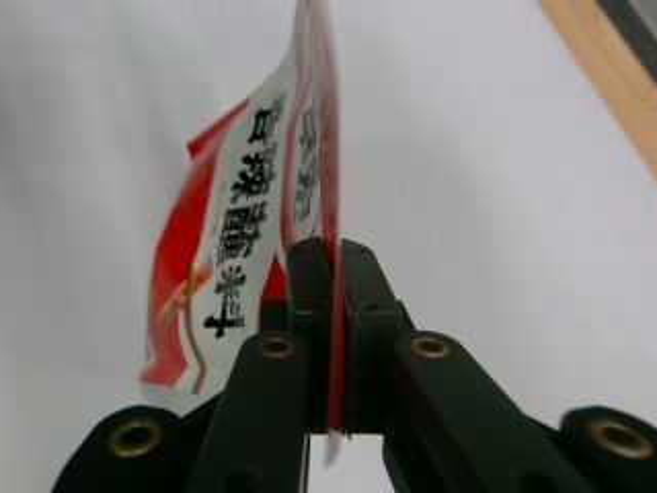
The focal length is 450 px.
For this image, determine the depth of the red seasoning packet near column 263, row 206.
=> I'd estimate 16.9 cm.
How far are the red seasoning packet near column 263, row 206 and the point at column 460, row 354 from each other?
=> That's roughly 11.1 cm.
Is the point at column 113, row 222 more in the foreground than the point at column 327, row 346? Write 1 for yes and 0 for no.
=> 0
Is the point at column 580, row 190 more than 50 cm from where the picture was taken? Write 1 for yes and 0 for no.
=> 0
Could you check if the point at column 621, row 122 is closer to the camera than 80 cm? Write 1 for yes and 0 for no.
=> 1
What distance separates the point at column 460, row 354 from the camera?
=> Close to 7.3 cm.
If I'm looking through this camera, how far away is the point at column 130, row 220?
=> Its depth is about 25.6 cm.
